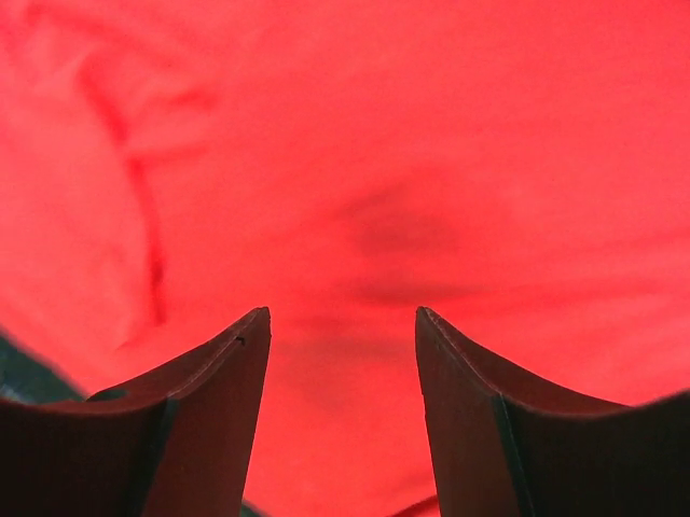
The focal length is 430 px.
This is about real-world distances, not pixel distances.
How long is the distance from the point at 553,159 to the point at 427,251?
0.075 metres

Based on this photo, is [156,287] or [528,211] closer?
[528,211]

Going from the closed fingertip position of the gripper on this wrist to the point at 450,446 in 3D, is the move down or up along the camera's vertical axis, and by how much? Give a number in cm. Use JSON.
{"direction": "down", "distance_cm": 2.5}

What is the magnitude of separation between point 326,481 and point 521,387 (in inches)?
8.65

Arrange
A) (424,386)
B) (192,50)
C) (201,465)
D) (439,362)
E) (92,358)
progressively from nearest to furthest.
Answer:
(201,465) → (439,362) → (424,386) → (192,50) → (92,358)

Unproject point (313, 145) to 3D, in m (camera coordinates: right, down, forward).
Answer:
(-0.017, -0.063, 0.229)

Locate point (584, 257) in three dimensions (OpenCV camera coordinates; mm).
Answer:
(118, -3, 208)

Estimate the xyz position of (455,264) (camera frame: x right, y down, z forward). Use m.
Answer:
(0.058, 0.001, 0.222)

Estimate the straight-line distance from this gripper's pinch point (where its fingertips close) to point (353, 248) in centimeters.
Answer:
8.8

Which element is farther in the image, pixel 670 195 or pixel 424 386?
pixel 670 195

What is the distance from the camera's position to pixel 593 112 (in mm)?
196

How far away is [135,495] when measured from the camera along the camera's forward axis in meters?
0.061

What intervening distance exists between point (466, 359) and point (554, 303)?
139 mm

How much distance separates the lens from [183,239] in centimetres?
25.3

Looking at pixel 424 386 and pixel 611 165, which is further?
pixel 611 165

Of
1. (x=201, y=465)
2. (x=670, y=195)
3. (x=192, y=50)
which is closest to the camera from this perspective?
(x=201, y=465)

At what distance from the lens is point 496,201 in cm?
21.3

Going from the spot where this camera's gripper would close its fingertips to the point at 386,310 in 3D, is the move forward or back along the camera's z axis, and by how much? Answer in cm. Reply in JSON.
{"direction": "forward", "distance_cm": 8.4}

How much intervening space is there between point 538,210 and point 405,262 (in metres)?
0.071

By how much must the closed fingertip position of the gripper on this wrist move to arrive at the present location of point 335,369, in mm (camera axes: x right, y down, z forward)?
(-4, 43, 97)

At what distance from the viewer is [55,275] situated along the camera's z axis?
0.286 meters

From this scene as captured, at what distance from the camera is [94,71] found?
0.246m

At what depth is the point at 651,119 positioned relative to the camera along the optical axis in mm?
191

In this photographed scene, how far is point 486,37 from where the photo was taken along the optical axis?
20.0 centimetres

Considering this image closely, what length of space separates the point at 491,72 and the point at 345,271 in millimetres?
124

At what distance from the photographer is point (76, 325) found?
11.32 inches

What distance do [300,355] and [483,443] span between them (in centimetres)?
18.1
